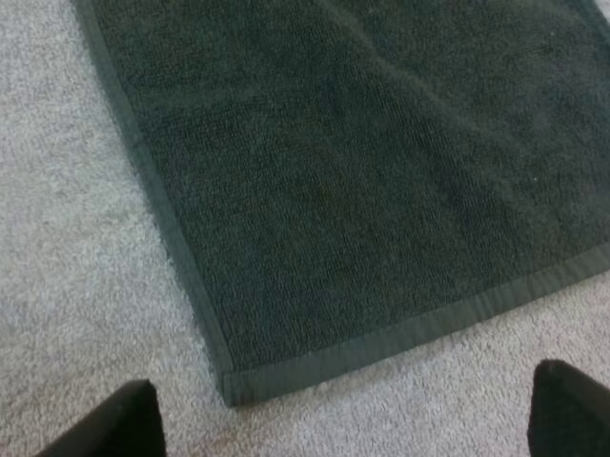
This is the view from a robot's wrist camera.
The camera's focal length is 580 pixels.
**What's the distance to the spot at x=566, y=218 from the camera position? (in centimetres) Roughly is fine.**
30

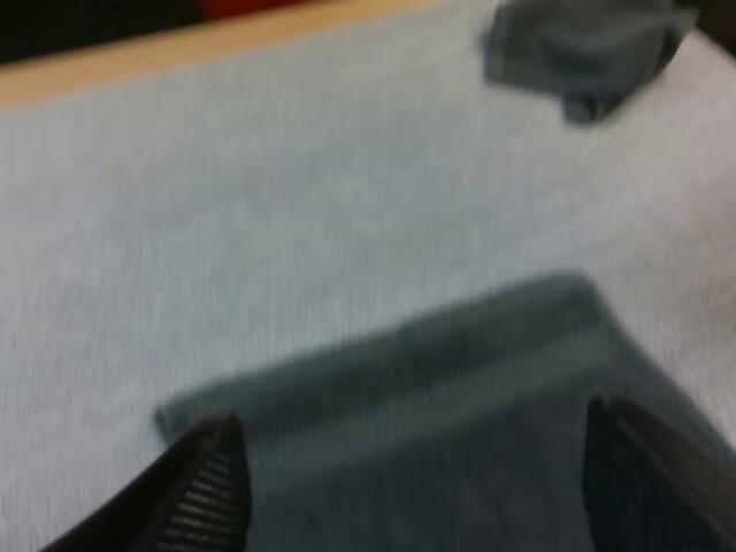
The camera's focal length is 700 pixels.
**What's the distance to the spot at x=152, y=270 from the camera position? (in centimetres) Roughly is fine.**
41

